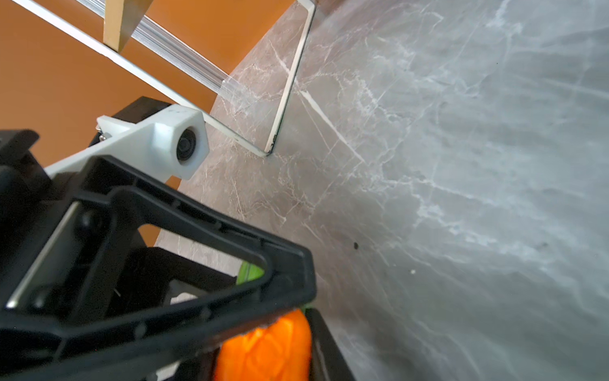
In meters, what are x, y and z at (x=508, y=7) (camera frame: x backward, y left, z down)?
(-0.132, -0.090, -0.078)

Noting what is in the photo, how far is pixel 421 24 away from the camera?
0.171 meters

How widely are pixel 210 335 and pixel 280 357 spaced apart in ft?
0.068

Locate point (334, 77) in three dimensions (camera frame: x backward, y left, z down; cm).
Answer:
(-22.8, -2.4, -8.9)

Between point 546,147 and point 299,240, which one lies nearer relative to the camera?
point 546,147

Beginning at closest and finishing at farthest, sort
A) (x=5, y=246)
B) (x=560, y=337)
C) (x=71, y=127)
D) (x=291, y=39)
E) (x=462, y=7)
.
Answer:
(x=5, y=246), (x=560, y=337), (x=462, y=7), (x=291, y=39), (x=71, y=127)

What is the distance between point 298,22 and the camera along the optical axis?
0.362 m

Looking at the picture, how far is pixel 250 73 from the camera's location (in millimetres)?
459

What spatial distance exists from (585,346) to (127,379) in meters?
0.110

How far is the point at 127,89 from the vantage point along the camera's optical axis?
0.557 m

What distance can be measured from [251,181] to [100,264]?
205 mm

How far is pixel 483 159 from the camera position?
0.115 meters

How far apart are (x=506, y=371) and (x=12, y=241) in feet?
0.449

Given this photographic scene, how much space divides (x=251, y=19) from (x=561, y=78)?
550mm

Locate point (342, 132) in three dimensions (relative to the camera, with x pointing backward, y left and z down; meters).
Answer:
(-0.189, -0.024, -0.038)

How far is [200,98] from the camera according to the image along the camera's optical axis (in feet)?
2.194

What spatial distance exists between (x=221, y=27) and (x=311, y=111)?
1.525 feet

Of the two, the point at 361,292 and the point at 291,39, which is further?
the point at 291,39

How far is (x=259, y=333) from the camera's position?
78mm

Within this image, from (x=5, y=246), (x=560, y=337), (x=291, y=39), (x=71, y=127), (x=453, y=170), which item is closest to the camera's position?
(x=5, y=246)

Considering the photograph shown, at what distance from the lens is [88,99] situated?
50.8cm

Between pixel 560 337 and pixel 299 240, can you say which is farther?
pixel 299 240

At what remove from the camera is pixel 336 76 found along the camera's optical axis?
225 millimetres
